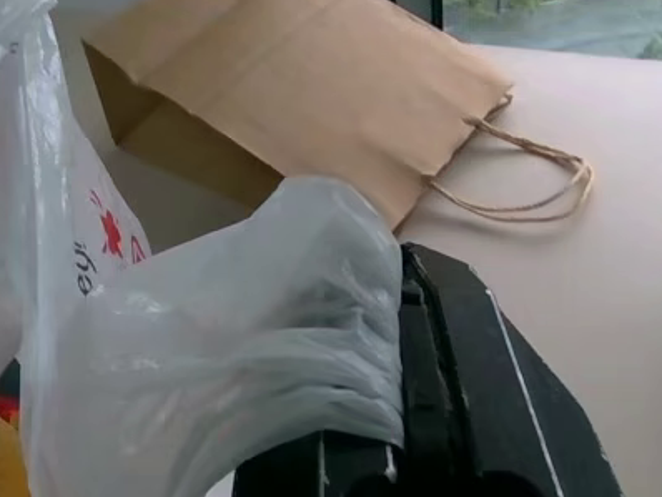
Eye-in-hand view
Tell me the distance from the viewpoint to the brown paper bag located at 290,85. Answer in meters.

0.392

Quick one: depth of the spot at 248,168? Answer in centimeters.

39.8

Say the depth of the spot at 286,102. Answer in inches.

15.2

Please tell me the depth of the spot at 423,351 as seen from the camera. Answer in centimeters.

6.7

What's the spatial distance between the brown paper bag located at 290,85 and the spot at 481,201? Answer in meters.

0.133

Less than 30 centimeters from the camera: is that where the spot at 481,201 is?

no

